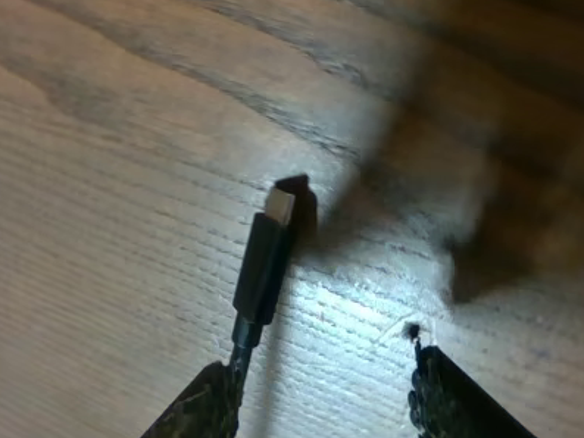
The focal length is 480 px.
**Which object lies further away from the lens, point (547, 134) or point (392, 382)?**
point (392, 382)

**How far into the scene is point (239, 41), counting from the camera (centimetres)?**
9.4

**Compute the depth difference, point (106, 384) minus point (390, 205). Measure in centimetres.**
6.6

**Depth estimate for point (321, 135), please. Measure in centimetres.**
9.6

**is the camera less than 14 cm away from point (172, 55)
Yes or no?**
Yes.

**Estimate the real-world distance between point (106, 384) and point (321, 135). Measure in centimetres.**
12.0

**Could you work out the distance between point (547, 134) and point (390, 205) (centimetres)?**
3.2

